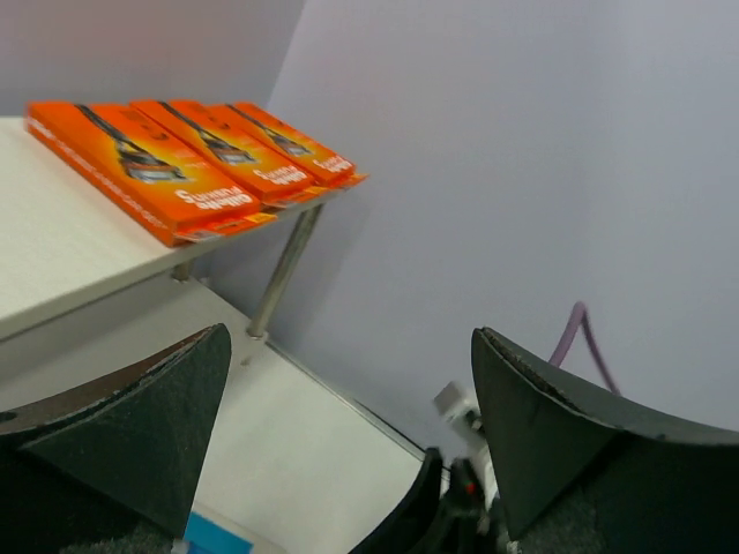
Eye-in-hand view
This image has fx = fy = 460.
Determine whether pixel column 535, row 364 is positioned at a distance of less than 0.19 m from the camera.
Yep
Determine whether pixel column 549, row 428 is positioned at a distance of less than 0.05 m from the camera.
Nope
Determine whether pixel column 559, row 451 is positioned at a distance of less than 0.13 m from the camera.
Yep
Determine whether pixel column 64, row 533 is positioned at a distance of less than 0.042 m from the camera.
Nope
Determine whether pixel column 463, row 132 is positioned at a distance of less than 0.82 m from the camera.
Yep
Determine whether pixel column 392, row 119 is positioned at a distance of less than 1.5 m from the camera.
Yep
